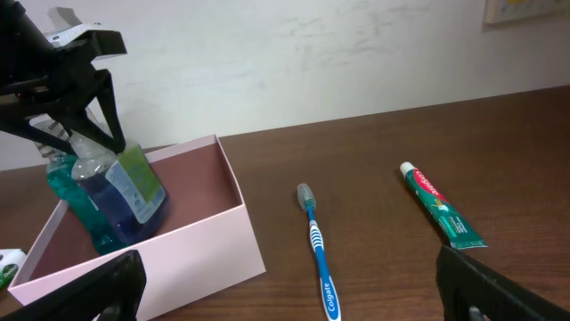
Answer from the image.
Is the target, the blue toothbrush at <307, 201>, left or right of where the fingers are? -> right
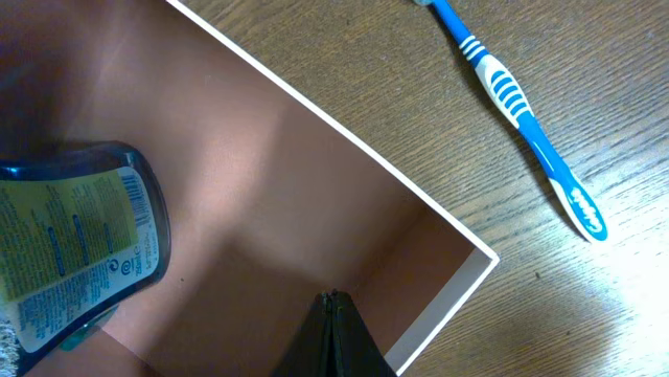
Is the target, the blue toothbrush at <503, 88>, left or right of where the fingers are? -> right
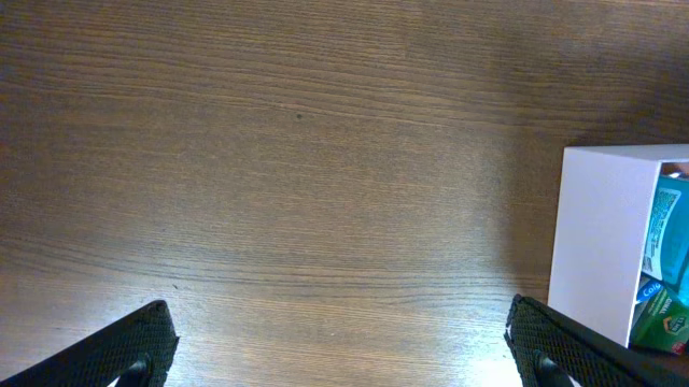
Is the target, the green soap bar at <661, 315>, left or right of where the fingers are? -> right
